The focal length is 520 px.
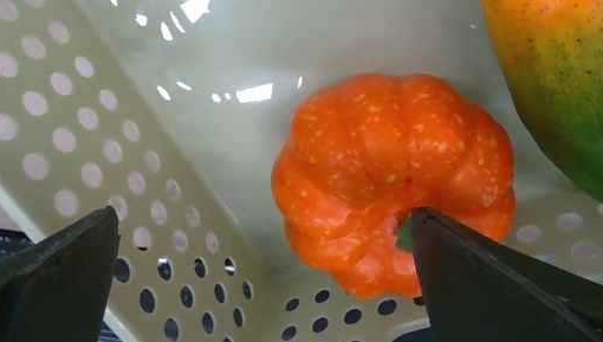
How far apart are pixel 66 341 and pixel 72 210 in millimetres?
60

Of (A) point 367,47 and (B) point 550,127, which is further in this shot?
(A) point 367,47

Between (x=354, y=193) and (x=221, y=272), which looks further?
(x=221, y=272)

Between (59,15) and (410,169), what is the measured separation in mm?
136

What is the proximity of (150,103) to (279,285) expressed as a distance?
10.4 centimetres

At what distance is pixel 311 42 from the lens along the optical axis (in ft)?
0.622

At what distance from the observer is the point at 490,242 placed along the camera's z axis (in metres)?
0.121

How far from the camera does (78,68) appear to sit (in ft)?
0.591

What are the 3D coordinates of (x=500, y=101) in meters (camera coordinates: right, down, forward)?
(0.073, -0.026, 0.193)

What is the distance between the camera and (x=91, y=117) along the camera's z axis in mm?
178

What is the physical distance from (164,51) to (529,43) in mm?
131

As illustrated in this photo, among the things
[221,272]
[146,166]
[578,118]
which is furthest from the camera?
[221,272]

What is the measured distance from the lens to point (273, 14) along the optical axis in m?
0.186

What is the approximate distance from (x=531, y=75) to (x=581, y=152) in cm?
2.7

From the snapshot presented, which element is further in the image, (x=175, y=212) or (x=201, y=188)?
(x=201, y=188)

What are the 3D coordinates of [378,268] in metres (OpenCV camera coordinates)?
(0.025, 0.032, 0.172)

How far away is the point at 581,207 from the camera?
0.198 metres

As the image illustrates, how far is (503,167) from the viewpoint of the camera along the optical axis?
0.160 metres

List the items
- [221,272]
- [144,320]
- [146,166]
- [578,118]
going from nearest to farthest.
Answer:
1. [578,118]
2. [144,320]
3. [146,166]
4. [221,272]

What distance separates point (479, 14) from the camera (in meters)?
0.177

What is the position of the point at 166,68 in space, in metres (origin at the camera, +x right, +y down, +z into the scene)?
(-0.055, -0.041, 0.202)

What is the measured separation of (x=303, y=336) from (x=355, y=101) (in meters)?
0.107

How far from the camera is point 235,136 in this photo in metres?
0.215
